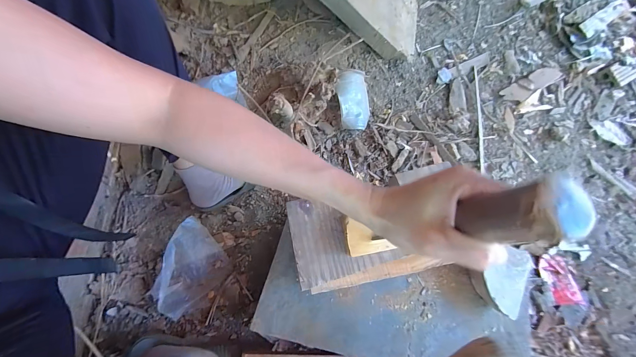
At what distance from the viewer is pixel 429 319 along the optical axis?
0.454 metres

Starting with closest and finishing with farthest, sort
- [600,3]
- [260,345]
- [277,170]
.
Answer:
[277,170], [260,345], [600,3]

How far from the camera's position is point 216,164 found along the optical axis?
0.853 ft

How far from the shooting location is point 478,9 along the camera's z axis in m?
0.834

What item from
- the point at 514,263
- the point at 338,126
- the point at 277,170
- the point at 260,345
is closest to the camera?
the point at 277,170

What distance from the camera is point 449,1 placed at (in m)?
0.830

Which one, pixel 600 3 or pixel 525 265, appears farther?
pixel 600 3

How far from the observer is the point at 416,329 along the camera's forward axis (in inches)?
17.55

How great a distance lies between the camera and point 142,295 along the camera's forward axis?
530 millimetres

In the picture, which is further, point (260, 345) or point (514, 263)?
point (260, 345)

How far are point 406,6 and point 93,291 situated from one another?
0.972m

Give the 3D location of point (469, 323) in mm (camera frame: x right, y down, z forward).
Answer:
(254, 245, 459)

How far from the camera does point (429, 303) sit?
46.2cm

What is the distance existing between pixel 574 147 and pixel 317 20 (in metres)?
0.782

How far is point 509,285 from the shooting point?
0.441 meters

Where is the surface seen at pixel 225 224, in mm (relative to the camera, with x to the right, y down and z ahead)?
(-203, 100, 596)

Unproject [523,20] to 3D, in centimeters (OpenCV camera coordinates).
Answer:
(62.2, -47.8, 82.5)

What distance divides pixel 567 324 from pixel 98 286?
948 millimetres

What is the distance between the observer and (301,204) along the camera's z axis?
1.360 ft

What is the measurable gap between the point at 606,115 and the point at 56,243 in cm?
124.4

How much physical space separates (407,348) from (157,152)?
24.31 inches

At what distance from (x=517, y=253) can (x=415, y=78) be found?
1.648 ft

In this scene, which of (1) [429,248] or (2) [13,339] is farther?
(2) [13,339]
